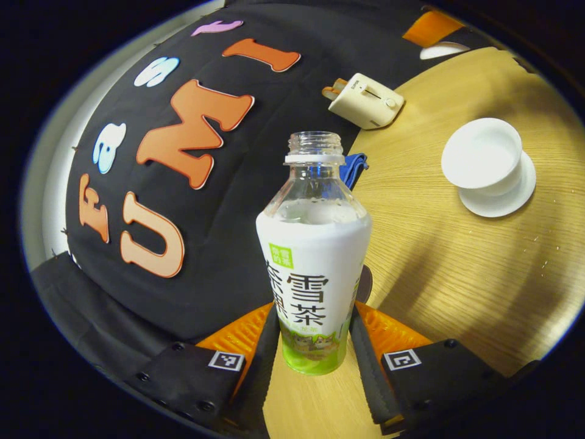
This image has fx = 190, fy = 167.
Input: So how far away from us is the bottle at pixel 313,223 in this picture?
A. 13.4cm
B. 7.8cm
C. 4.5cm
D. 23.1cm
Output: B
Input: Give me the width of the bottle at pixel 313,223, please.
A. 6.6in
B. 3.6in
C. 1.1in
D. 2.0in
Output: D
